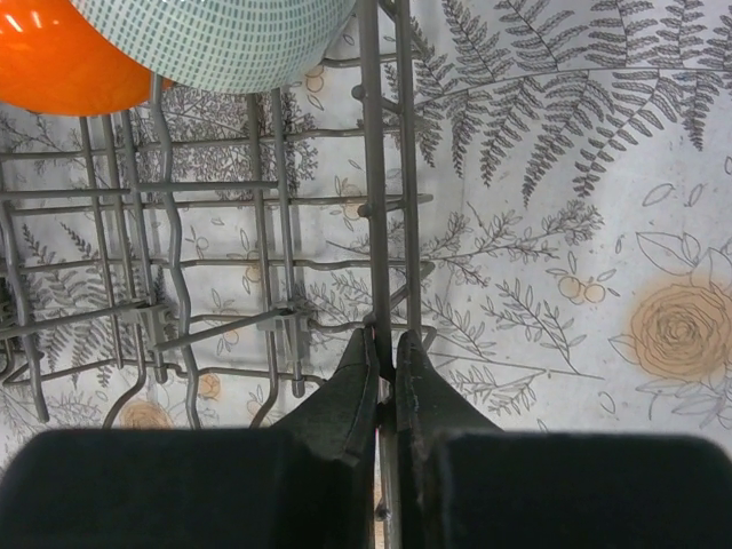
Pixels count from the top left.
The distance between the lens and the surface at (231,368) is 27 cm.
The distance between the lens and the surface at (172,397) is 29 cm.
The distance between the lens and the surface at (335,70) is 22 cm.
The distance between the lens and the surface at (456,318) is 22 cm.
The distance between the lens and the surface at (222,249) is 26 cm.
